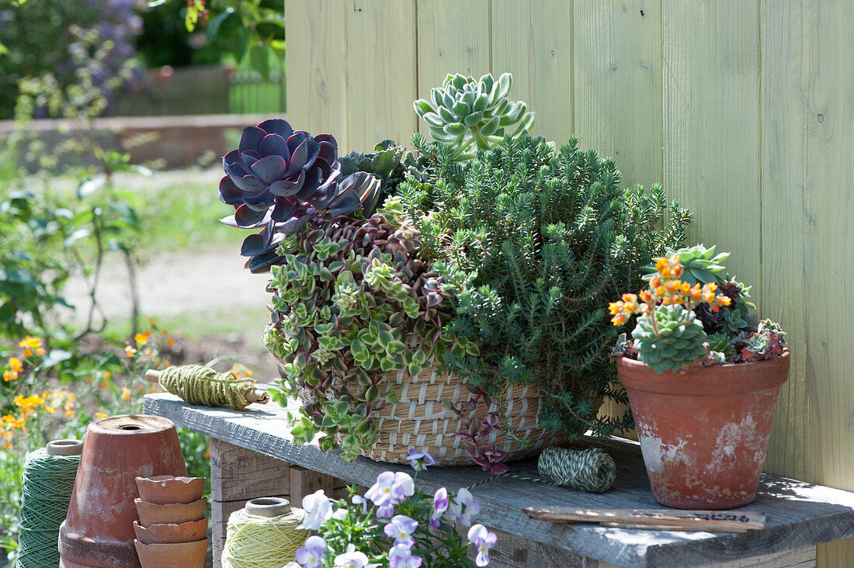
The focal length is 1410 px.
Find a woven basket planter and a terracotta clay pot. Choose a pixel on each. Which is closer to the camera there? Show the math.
Woven basket planter: pixel (443, 425), depth ~ 133.7 cm
Terracotta clay pot: pixel (703, 428), depth ~ 119.4 cm
Depths: 119.4 < 133.7
Answer: terracotta clay pot
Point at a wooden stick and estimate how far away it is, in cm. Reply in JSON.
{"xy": [654, 518], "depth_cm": 117.4}
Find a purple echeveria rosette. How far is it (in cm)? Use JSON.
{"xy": [286, 185], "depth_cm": 132.7}
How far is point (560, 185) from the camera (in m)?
1.309
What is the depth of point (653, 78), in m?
1.420
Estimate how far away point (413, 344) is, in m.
1.315
